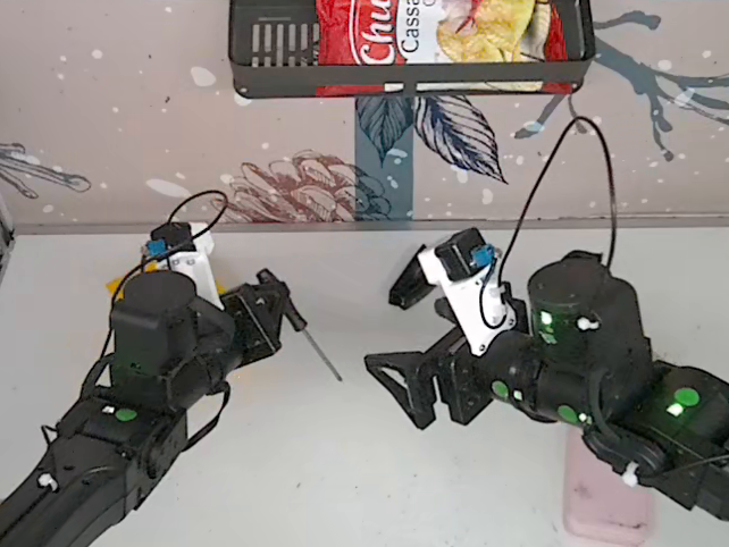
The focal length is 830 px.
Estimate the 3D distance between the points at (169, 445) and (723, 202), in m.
0.980
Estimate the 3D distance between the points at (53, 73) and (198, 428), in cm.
60.6
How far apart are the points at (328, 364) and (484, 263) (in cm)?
28.8
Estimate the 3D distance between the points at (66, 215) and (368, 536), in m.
0.691
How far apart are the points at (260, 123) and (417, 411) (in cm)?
62.9
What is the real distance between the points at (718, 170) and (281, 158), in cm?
64.1
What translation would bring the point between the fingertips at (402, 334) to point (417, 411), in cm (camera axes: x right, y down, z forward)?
0.6, 5.7, -8.5
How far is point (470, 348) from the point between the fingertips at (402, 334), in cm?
10.7
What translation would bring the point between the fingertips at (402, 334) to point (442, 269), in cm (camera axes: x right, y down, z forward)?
2.4, -5.4, -9.8
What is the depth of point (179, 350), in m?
0.649
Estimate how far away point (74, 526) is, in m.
0.536
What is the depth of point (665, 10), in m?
1.017
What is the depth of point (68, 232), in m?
1.269
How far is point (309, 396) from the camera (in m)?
0.855
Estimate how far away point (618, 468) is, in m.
0.547
